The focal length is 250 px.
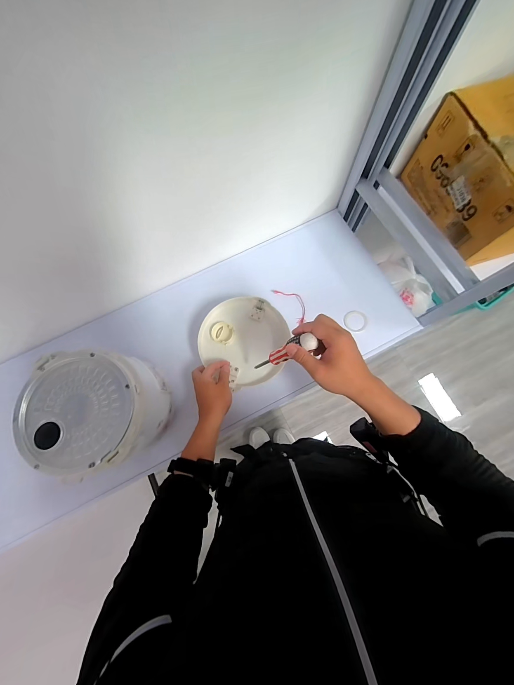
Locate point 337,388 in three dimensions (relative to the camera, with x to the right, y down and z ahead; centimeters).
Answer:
(11.4, 6.5, 35.1)

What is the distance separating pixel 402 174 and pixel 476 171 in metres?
0.218

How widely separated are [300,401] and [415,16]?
1.354 m

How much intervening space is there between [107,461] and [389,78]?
78.3 centimetres

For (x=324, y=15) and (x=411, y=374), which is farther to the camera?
(x=411, y=374)

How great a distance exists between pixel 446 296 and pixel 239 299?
0.455 metres

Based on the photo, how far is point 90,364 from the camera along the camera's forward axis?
1.357 ft

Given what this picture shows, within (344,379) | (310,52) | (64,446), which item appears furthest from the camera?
(310,52)

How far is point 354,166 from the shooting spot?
57.9cm

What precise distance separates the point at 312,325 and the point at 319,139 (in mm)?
443

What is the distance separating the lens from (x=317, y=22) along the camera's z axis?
0.399 m

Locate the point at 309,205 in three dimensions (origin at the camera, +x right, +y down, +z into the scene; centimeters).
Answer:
(13.8, -36.3, 65.7)

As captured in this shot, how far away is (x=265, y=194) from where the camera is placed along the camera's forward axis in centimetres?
62.7

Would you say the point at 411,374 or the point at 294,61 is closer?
the point at 294,61

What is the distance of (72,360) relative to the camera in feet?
1.361

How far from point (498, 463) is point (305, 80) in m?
2.657

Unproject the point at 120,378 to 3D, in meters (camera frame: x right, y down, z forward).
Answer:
(-0.222, 0.059, 0.402)

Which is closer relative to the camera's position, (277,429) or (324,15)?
(324,15)

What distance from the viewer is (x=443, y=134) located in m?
0.567

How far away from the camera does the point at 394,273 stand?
4.184 ft

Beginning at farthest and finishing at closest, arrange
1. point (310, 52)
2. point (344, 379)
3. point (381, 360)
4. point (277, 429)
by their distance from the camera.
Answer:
point (381, 360) > point (277, 429) > point (310, 52) > point (344, 379)

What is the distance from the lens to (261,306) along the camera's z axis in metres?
0.590

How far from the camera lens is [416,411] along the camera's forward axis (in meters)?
0.353
